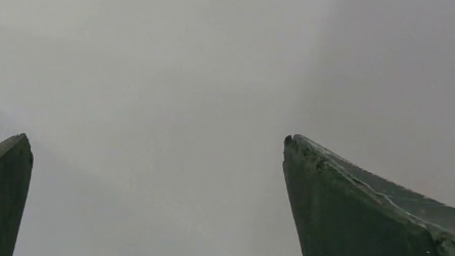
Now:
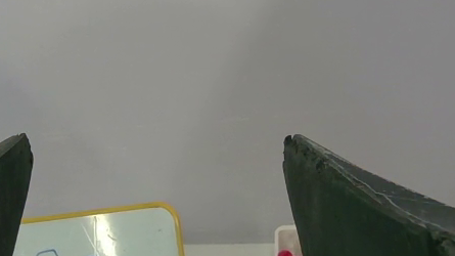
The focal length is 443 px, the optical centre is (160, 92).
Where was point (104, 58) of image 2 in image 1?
[166, 147]
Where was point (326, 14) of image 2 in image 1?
[369, 74]
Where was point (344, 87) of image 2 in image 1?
[404, 140]
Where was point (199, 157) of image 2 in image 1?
[273, 227]
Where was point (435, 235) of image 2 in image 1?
on the gripper
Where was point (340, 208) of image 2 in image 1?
on the gripper
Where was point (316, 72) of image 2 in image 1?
[372, 129]
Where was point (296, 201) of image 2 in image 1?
on the gripper
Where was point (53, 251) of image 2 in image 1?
out of view
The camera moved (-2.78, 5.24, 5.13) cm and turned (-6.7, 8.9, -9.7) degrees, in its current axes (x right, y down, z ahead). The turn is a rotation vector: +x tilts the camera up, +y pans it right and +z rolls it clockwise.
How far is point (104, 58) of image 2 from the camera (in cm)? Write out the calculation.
Match in image 1: (166, 147)
Lens distortion: small
Corrected for the turn = (166, 147) rotated by (6.7, -8.9, 9.7) degrees = (92, 90)
Disparity in y = 90 − 58 = 32 px
Pixels from centre = 90 − 92 = -2 px
Depth = (focal length × move down − pixels from centre × move ahead) / disparity = (443 × 5.24 − (-2) × 5.13) / 32 = (2321.32 − (-10.26)) / 32 = 2331.58 / 32 = 72.9 cm
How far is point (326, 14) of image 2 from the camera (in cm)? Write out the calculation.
Match in image 1: (369, 74)
Lens distortion: small
Corrected for the turn = (369, 74) rotated by (6.7, -8.9, 9.7) degrees = (296, 53)
Disparity in y = 53 − 14 = 39 px
Pixels from centre = 53 − 92 = -39 px
Depth = (focal length × move down − pixels from centre × move ahead) / disparity = (443 × 5.24 − (-39) × 5.13) / 39 = (2321.32 − (-200.07)) / 39 = 2521.39 / 39 = 64.7 cm
